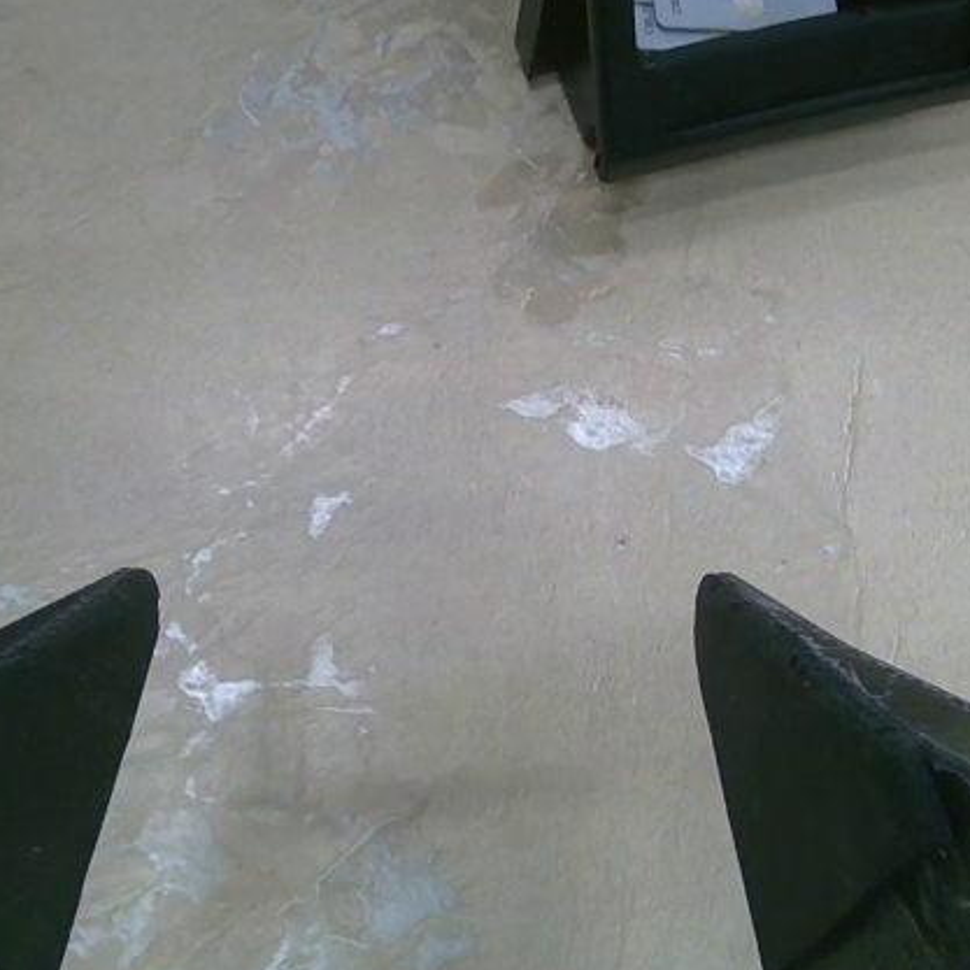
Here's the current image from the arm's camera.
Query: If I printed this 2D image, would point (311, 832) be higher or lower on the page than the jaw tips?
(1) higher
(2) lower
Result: (2) lower
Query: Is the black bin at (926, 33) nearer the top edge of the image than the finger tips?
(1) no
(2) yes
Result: (2) yes
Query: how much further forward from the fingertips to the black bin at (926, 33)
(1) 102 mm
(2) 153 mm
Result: (2) 153 mm
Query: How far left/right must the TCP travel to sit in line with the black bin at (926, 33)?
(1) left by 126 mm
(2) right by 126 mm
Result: (2) right by 126 mm
